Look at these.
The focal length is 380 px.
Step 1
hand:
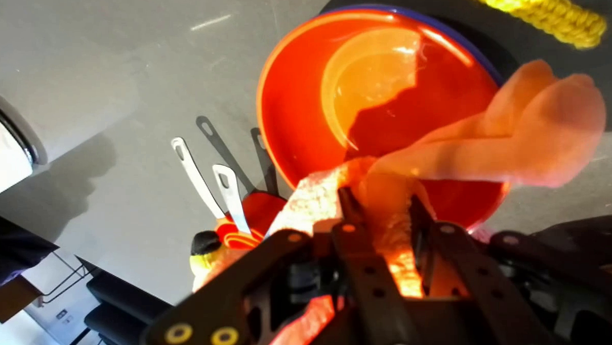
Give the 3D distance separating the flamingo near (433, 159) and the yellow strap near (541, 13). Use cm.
~9.0 centimeters.
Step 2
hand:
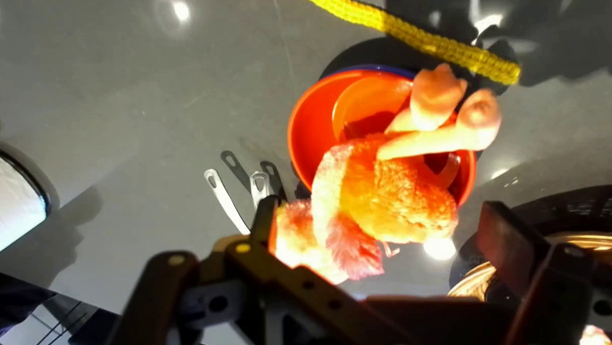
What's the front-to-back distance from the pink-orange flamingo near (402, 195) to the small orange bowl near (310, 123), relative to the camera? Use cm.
~6.2 centimeters.
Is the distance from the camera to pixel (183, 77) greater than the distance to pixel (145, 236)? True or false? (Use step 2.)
False.
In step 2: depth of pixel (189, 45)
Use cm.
~35.4 centimeters.
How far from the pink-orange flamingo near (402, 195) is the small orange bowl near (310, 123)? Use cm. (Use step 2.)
~10.1 centimeters.
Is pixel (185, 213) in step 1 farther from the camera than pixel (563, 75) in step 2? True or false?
True.
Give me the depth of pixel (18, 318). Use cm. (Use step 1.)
~337.3 centimeters.
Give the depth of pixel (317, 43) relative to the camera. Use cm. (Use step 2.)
~30.1 centimeters.
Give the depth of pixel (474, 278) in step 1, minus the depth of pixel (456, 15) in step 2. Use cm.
-15.7 centimeters.
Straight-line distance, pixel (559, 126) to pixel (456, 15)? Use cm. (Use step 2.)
~10.7 centimeters.
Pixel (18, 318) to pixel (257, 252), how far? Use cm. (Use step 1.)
~433.0 centimeters.
